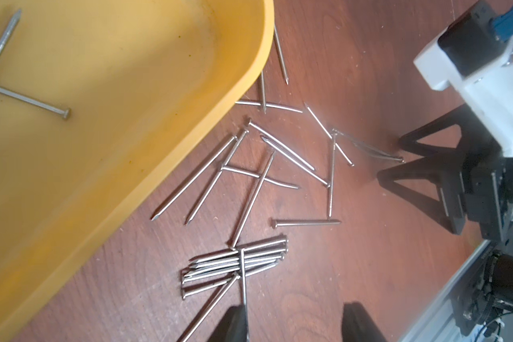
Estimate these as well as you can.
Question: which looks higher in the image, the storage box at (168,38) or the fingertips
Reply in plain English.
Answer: In the image, the storage box at (168,38) appears higher than the fingertips.

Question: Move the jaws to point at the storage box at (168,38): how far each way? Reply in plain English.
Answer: Centering the claw on the storage box at (168,38) means moving it 8.0 cm to the left and 7.6 cm up.

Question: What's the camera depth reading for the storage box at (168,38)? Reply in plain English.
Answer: In this image, the depth of the storage box at (168,38) is roughly 16.9 cm.

